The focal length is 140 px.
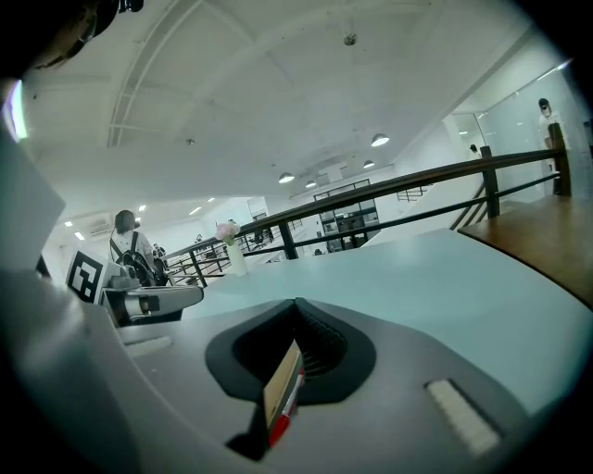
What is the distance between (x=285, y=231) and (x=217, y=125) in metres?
3.46

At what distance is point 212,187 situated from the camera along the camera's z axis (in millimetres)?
3498

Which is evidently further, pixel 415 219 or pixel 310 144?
pixel 310 144

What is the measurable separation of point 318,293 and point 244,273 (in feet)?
1.60

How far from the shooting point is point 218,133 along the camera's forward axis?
2806mm

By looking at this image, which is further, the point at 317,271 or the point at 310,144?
the point at 310,144

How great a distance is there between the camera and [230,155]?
377.0 cm

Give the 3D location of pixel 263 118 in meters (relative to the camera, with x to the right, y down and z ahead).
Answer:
(-0.842, -2.871, 2.934)

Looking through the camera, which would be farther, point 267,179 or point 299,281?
point 267,179

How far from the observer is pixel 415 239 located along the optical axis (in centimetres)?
49.1

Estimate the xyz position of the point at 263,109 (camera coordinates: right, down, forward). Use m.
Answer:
(-0.782, -2.883, 2.629)

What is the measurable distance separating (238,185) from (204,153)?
1.47m

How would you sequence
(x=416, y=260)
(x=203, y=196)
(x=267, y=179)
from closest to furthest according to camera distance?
(x=416, y=260) < (x=203, y=196) < (x=267, y=179)

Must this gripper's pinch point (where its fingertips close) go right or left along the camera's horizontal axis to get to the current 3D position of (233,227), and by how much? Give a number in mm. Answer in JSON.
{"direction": "left", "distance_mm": 309}

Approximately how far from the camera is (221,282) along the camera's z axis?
70.0cm

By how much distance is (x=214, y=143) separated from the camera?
3089 millimetres

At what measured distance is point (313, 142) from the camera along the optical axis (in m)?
4.63

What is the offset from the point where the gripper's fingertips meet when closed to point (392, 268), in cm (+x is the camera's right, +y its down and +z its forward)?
(30.1, 5.7, 27.2)

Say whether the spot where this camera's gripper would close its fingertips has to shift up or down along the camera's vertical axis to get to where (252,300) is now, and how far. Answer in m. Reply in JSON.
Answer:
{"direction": "down", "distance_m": 0.185}

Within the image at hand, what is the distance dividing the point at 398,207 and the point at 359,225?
2356mm

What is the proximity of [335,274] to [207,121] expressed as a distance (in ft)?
12.59

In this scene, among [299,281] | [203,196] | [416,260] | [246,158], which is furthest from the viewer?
[246,158]

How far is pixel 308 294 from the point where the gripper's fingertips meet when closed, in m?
0.32

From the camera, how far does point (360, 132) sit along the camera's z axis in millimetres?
4369

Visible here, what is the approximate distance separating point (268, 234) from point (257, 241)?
2.020 feet

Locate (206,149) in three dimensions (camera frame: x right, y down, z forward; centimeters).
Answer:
(-244.9, -223.9, 307.8)

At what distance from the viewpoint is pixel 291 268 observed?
0.65 metres
